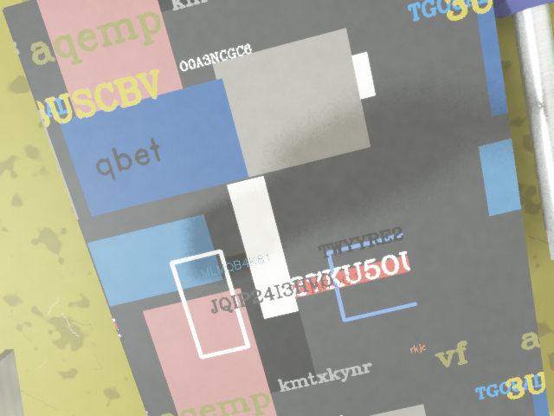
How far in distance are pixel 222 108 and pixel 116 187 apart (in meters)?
0.035

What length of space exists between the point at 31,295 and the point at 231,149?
9.1 centimetres

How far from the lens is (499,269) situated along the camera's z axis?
127 mm

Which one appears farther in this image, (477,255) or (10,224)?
(10,224)

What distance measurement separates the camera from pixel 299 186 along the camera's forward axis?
122 mm

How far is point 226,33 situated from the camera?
11.4cm

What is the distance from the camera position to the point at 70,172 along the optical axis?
0.398 ft

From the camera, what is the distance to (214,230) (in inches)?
4.91

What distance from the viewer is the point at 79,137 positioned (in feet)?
0.391

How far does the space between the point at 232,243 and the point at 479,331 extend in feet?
0.244

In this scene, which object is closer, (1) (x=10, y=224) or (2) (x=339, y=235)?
(2) (x=339, y=235)

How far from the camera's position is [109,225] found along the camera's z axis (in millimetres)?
124

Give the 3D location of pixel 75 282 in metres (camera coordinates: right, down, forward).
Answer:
(-0.068, 0.025, 0.155)

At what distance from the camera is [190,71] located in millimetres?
116

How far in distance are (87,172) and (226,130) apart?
0.038 meters

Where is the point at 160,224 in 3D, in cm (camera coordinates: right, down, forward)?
(-3.1, 0.4, 12.4)

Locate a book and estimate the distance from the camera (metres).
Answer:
[295, 200], 0.123 metres

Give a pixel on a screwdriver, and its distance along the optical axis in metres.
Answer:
(537, 91), 0.126 metres
